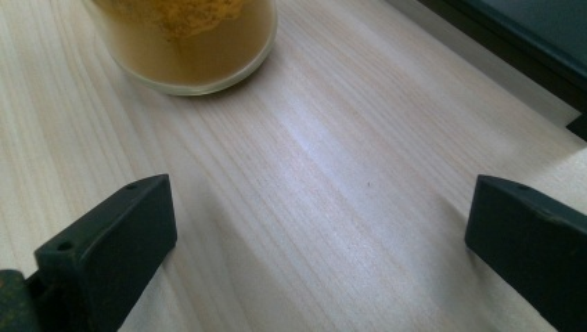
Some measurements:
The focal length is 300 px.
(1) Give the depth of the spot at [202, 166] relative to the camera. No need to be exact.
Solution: Looks like 12 cm.
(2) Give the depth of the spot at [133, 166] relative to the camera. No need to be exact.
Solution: Looks like 12 cm.
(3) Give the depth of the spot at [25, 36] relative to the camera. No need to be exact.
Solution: Looks like 15 cm.
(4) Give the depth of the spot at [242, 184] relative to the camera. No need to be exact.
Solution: Looks like 12 cm.
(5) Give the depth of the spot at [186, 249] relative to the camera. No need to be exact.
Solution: Looks like 11 cm.
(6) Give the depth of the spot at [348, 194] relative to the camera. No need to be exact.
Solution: Looks like 12 cm.
